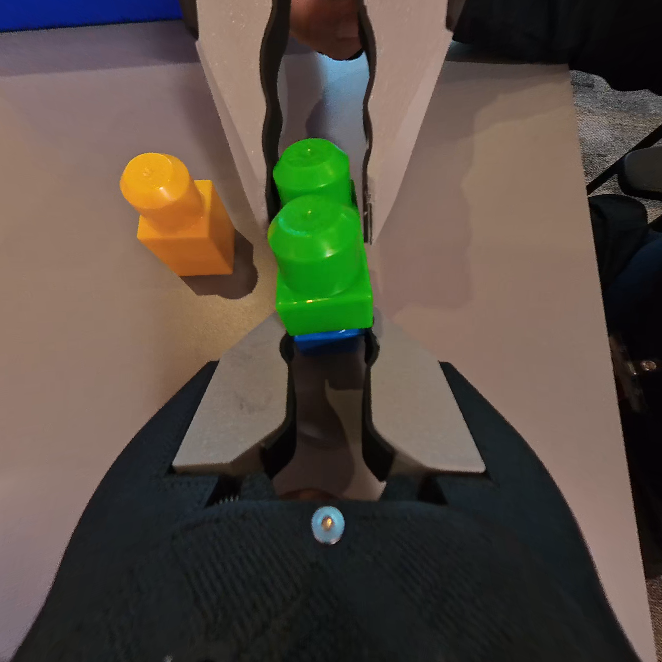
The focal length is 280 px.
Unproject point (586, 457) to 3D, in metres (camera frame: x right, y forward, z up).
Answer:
(0.130, 0.142, -0.065)

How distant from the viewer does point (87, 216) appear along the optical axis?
0.168 metres

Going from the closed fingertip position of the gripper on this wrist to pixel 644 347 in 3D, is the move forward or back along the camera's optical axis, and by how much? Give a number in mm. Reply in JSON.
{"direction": "forward", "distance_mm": 118}

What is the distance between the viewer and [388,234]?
171mm

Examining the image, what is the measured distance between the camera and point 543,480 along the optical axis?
0.198ft

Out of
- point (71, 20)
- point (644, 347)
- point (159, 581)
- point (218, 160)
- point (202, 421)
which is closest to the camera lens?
point (159, 581)

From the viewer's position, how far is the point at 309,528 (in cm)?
5.0

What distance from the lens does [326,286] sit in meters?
0.082

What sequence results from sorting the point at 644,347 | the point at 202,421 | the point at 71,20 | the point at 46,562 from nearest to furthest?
1. the point at 202,421
2. the point at 46,562
3. the point at 71,20
4. the point at 644,347

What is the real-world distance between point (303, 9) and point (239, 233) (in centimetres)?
10.1

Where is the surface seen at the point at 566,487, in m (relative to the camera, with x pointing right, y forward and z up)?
(0.117, 0.138, -0.078)

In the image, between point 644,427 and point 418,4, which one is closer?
point 418,4

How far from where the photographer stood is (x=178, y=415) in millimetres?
75

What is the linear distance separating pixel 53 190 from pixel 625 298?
20.32 inches

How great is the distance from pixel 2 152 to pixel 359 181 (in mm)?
229

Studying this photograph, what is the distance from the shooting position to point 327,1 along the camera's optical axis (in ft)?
0.368

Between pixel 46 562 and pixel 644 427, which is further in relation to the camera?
pixel 644 427

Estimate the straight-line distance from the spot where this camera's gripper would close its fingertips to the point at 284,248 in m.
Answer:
0.078

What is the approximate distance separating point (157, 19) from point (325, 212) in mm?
273

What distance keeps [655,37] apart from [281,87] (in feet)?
0.905

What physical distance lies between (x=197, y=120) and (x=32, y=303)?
0.152 metres

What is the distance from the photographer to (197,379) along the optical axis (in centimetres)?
8.6

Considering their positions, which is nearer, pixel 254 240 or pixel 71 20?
pixel 254 240

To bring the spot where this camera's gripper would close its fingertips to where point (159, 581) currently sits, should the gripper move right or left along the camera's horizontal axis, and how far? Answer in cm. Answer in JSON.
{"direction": "left", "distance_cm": 2.6}

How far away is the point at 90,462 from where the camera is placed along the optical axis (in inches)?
5.28

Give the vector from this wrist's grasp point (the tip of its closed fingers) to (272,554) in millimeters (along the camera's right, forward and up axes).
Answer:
(-9, -107, -51)

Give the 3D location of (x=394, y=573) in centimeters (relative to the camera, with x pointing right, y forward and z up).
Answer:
(1.0, 4.4, -3.8)
